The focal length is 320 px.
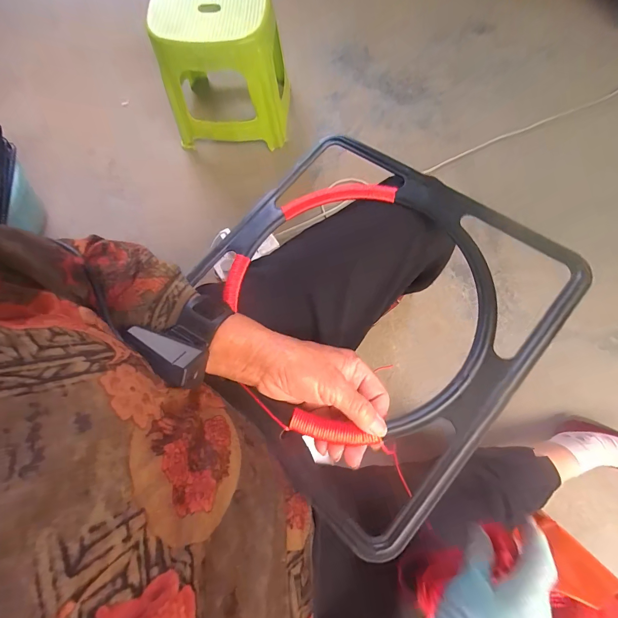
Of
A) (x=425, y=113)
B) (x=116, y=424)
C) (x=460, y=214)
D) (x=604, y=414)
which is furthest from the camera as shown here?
(x=425, y=113)

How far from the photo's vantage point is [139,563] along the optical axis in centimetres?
14.8

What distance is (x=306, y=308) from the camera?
1.140 ft

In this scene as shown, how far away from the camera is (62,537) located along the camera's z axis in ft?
0.432

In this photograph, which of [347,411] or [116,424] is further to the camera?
[347,411]

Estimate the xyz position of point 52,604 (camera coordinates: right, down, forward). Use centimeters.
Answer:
(-9.4, 10.9, 11.6)

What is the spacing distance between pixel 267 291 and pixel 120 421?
20.3 cm

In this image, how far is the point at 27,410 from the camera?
0.490 ft

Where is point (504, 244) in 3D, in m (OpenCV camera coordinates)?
(0.540, -0.179, 0.877)

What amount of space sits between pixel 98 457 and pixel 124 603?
0.204 feet

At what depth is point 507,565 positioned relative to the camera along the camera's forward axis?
0.277 metres

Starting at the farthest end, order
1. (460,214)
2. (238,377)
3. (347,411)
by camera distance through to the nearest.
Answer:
(460,214) → (238,377) → (347,411)

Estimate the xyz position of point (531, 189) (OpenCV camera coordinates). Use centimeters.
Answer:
(69.4, -37.3, 99.0)

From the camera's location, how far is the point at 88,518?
0.141 m

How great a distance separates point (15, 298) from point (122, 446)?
13.2 centimetres

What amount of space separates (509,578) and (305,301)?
0.301 meters

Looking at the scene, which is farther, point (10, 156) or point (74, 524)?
point (10, 156)

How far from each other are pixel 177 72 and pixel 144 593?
1158 mm

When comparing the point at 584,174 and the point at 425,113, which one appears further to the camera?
the point at 425,113

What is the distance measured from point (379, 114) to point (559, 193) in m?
0.609

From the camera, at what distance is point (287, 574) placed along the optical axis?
229mm

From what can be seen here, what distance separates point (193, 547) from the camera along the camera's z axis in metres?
0.165

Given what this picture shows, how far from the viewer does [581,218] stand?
0.938 metres
